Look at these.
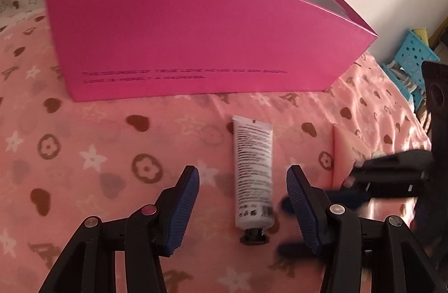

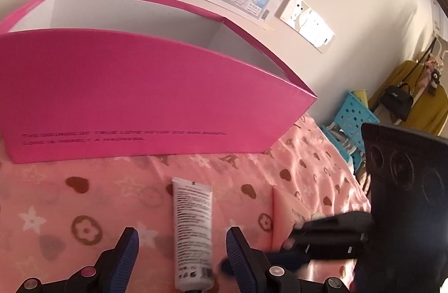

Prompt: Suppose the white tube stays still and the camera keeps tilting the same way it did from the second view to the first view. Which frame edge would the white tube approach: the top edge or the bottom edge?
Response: The top edge.

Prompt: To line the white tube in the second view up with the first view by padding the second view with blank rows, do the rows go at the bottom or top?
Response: Bottom.

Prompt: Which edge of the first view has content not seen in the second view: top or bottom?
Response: Bottom.

